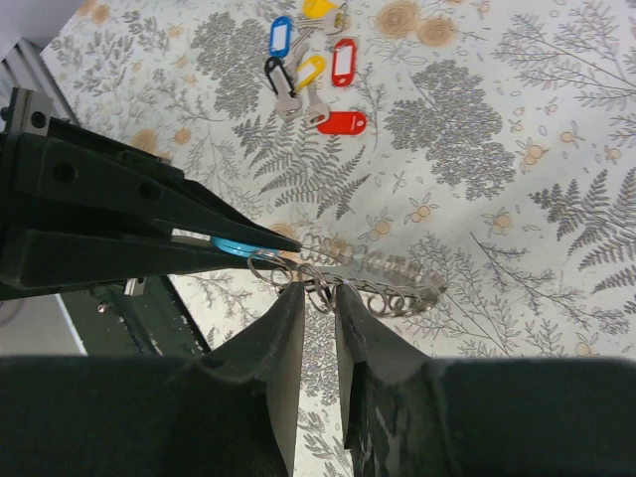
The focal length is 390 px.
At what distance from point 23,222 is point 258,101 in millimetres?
296

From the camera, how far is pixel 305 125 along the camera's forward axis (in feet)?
1.23

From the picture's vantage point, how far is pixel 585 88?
0.967ft

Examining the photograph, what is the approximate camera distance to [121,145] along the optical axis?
7.34 inches

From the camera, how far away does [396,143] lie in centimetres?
33.9

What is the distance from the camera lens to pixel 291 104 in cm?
37.5

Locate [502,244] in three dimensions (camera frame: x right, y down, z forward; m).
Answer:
(0.139, 0.002, 0.297)

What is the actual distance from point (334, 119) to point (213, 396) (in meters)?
0.35

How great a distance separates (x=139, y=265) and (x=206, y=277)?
224 millimetres

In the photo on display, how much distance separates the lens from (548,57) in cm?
30.8

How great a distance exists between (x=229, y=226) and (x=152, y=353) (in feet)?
0.89

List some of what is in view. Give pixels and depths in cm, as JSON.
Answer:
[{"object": "bench", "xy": [517, 119], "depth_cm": 30.8}]

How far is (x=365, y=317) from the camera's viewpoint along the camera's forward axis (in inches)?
4.13

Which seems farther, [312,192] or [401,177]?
[312,192]

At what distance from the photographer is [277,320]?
0.10m

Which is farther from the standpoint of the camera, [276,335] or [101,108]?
[101,108]

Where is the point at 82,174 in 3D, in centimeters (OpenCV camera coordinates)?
(-8.7, -2.5, 14.1)

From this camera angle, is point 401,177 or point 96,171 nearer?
point 96,171
